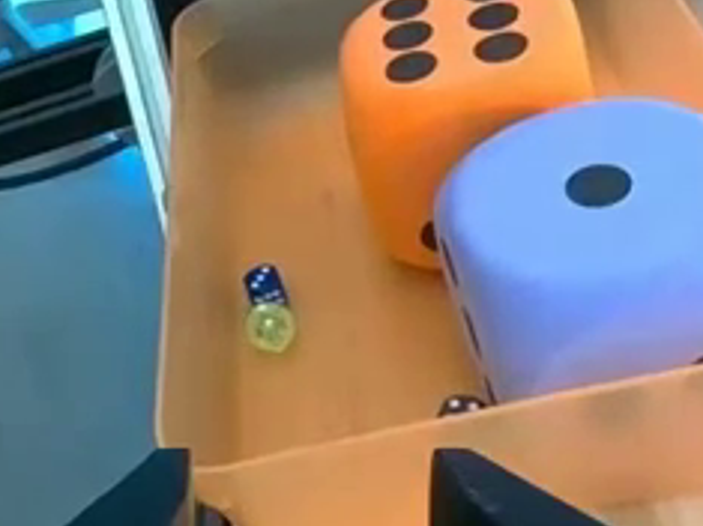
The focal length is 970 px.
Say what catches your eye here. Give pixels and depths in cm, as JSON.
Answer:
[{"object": "purple die", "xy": [614, 240], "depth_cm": 25.4}, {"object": "orange die", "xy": [465, 64], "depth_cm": 32.1}, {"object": "orange tray", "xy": [542, 443], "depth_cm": 25.8}]

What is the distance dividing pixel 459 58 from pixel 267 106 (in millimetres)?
163

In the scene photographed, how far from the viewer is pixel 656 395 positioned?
0.813 feet

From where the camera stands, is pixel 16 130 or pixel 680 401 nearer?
pixel 680 401

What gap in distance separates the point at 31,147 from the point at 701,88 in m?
0.324

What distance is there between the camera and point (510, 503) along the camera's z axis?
0.090 metres

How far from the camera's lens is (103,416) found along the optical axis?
4.819 feet

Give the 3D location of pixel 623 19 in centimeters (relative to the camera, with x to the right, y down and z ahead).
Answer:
(10.7, -9.7, 40.3)

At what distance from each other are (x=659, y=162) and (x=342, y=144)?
0.196m

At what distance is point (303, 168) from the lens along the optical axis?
0.440 metres

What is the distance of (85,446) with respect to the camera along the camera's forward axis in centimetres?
143.5

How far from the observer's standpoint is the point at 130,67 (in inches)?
16.58

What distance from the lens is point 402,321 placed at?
36.0 cm

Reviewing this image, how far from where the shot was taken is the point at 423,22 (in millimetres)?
344

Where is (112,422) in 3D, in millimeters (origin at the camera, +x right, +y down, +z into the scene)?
(-373, 248, 1458)

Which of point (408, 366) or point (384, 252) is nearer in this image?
point (408, 366)

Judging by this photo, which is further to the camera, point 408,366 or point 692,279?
point 408,366

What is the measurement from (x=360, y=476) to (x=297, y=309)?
124mm
